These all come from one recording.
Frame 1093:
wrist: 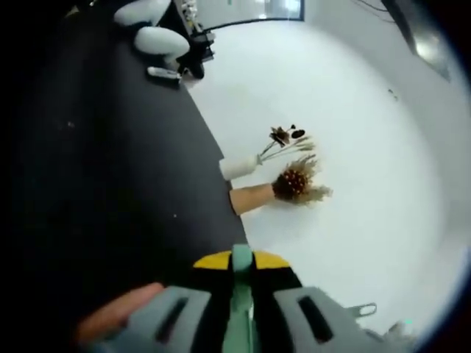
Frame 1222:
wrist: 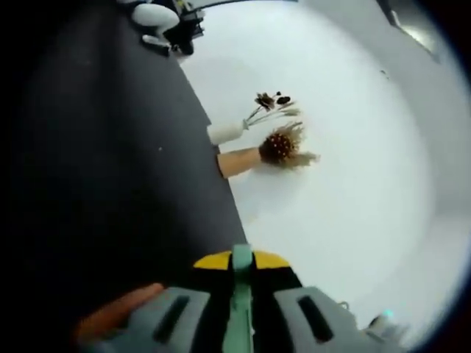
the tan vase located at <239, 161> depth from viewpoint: 49 cm
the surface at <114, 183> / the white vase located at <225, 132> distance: 44 cm
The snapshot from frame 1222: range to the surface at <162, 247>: 10 cm
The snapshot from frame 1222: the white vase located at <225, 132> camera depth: 49 cm
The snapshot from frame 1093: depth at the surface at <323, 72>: 79 cm
